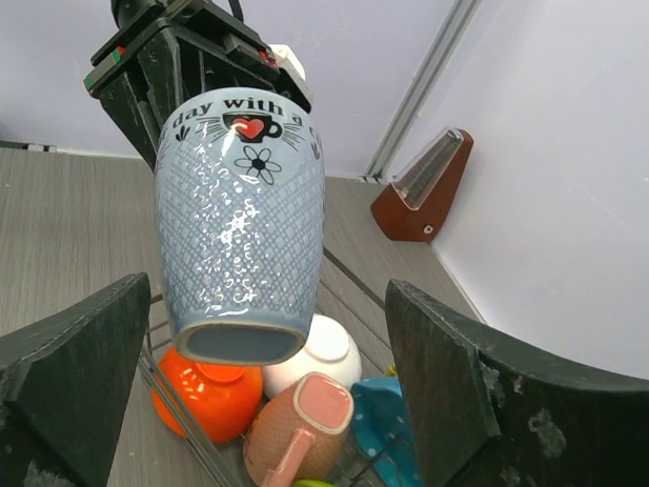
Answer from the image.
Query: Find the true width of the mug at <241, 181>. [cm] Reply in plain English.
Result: The real-world width of the mug at <241, 181> is close to 5.9 cm.
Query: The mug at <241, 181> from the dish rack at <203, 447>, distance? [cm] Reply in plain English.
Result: The 3D distance between the mug at <241, 181> and the dish rack at <203, 447> comes to 32.7 cm.
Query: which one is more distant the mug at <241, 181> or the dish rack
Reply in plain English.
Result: Of the mug at <241, 181> and the dish rack, the one with the larger depth is the dish rack.
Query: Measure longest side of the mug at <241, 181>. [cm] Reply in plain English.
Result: The true length of the mug at <241, 181>, not its pixel size, is 10.0 cm.
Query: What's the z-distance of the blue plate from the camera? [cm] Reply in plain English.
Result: From the viewpoint of this photo, the blue plate is 42.6 cm away.
